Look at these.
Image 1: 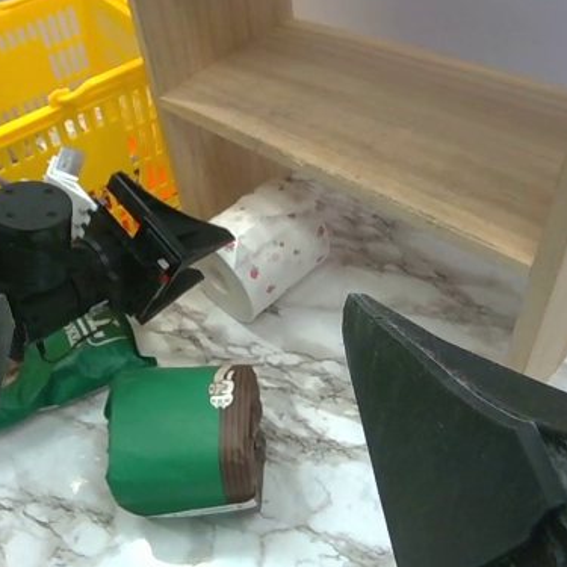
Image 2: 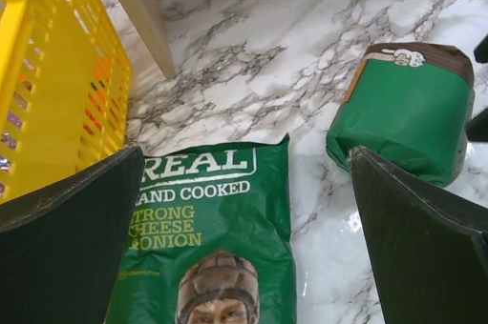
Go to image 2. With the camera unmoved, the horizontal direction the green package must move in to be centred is left.
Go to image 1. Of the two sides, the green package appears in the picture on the left.
